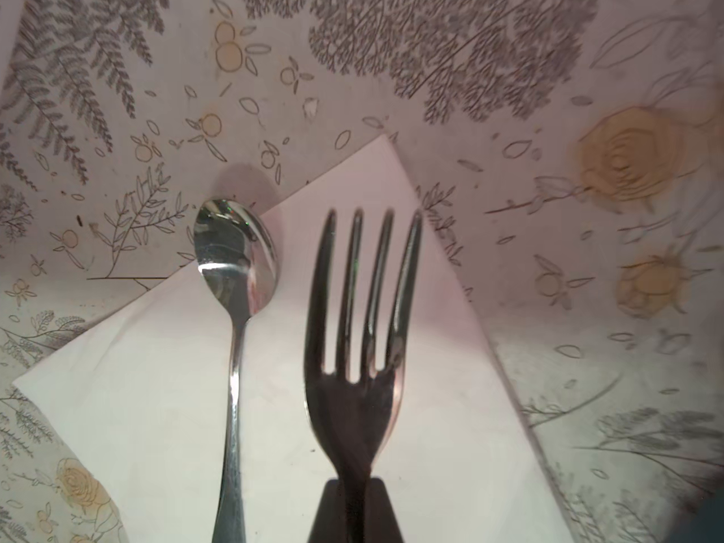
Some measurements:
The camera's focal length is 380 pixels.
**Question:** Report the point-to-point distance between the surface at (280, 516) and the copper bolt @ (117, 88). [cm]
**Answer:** I don't see any copper bolt in this image.

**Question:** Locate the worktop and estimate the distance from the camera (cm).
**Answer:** (554, 220), 12.8 cm

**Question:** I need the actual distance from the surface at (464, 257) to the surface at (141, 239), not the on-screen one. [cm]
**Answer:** 13.6 cm

